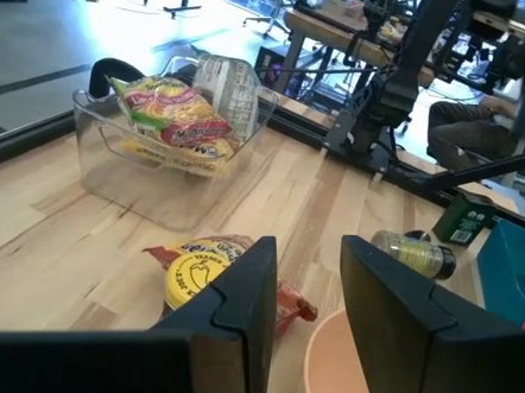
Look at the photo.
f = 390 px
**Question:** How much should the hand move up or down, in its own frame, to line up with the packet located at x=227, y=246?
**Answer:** 115 millimeters down

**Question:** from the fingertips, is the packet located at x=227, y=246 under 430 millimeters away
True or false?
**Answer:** true

